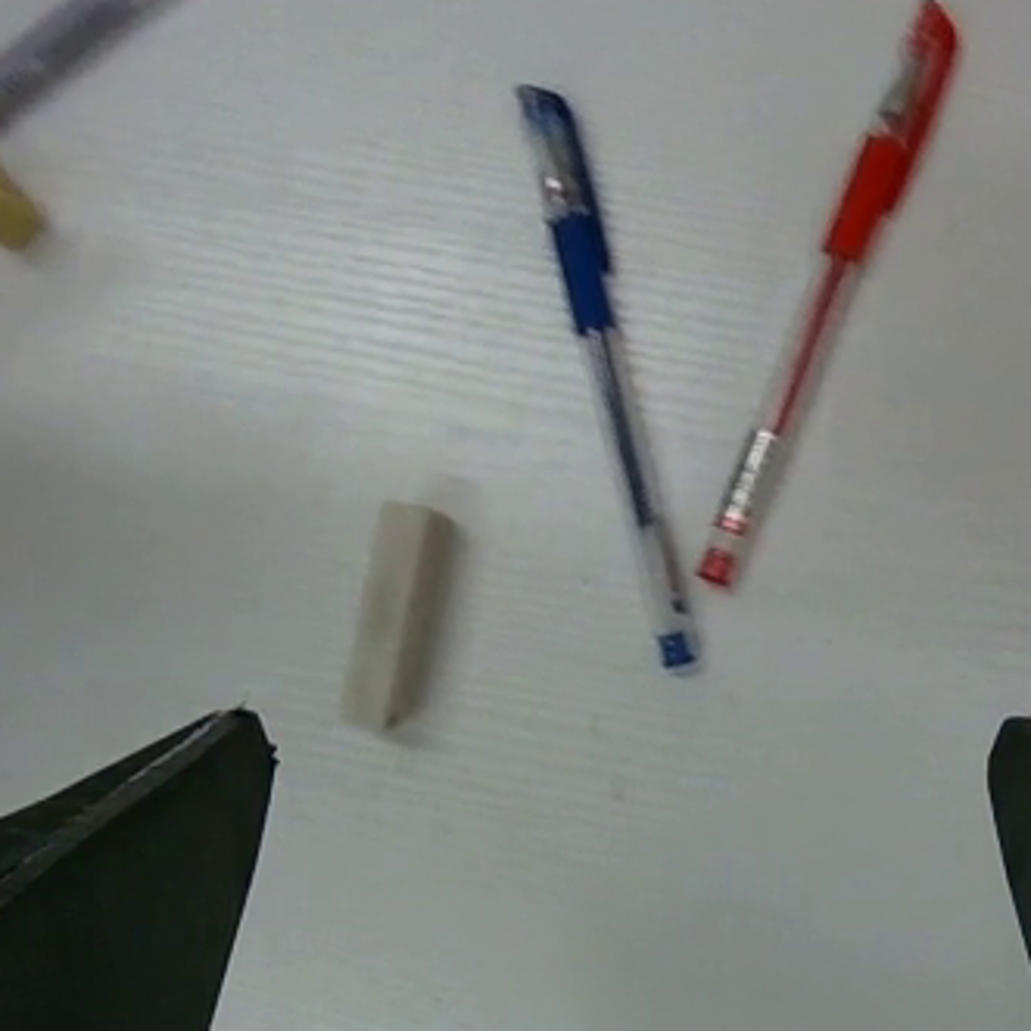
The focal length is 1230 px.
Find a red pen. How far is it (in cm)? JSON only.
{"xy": [904, 116], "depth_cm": 29.2}
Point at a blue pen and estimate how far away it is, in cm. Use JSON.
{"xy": [574, 216], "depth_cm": 29.9}
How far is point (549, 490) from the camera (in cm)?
30.2
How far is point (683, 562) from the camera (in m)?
0.297
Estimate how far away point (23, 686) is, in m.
0.319
